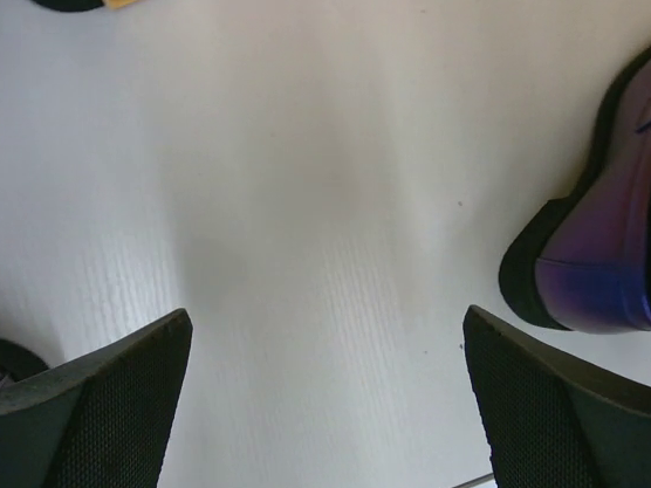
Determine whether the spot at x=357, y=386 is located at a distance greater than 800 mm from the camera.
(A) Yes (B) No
B
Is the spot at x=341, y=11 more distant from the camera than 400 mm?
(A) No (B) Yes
A
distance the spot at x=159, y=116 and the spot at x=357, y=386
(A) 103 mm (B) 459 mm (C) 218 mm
C
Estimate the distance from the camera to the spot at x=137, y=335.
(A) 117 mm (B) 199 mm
A
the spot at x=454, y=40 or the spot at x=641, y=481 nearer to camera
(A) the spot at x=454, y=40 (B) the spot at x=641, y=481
B
